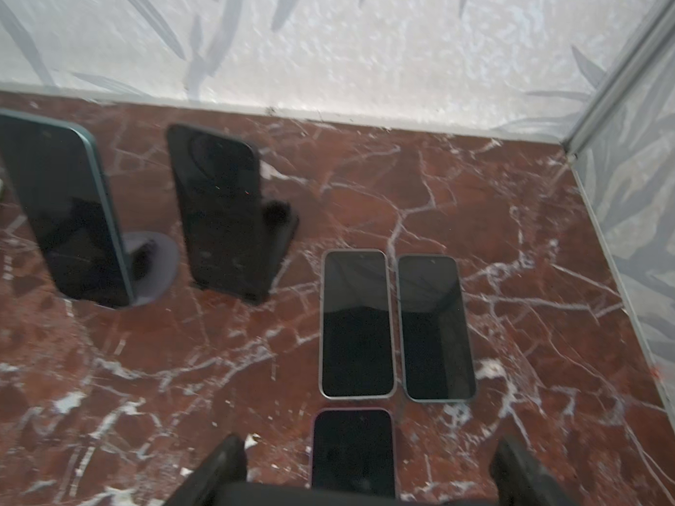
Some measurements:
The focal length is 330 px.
The distance between the lens and point (263, 417) is 29.4 cm.
The range from the camera to point (184, 42) is 46.7 cm.
The straight-line distance between point (165, 214) and point (86, 309) is 11.9 cm.
The depth of point (649, 151) is 39.5 cm.
Along the camera's viewing axis, point (303, 216) is 40.4 cm out.
The extra depth of point (165, 214) over point (86, 309) is 5.9 cm.
The distance from the camera to point (361, 7) comes out to 41.3 cm.
